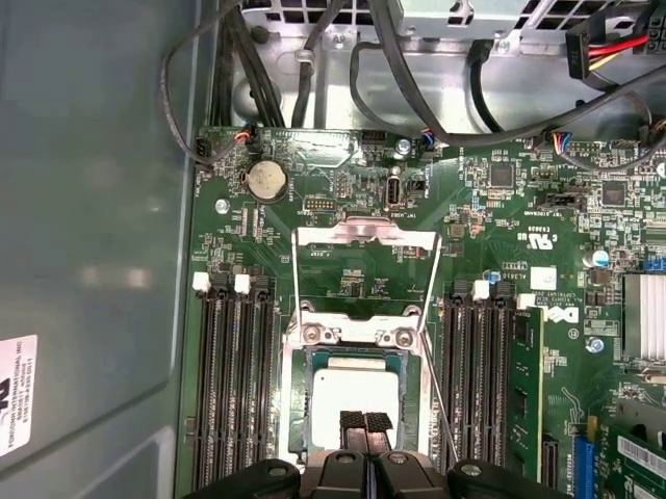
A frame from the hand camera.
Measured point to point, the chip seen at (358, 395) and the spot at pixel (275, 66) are nineteen centimetres apart.
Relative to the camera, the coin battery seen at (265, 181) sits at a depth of twenty-one centimetres.
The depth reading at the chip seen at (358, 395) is twenty centimetres.
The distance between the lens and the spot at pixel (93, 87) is fourteen centimetres.
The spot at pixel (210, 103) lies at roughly twenty-three centimetres from the camera.
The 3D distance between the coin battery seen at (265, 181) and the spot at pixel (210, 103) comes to six centimetres.
